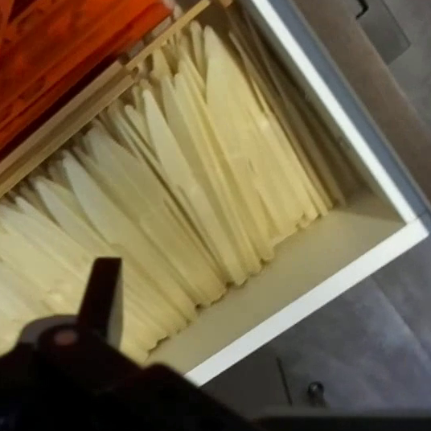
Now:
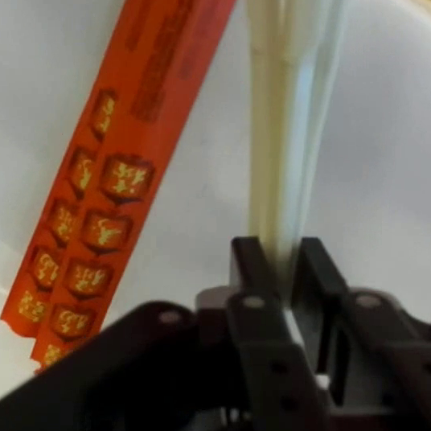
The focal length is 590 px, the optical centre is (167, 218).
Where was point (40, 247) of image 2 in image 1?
out of view
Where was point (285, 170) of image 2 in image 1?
out of view
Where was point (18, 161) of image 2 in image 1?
out of view
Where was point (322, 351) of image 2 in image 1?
on the gripper
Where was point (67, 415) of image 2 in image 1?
on the gripper
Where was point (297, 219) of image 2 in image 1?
out of view
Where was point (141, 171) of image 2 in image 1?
out of view
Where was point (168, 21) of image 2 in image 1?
out of view
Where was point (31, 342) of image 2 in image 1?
out of view
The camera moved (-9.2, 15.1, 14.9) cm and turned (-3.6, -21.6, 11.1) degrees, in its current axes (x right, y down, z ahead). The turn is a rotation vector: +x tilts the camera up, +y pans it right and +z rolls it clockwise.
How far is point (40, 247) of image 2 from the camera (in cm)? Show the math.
Match in image 1: out of view, so can't triangulate
Depth ~ 26.7 cm
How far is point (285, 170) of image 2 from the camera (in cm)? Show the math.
Match in image 1: out of view, so can't triangulate
Depth ~ 15.8 cm
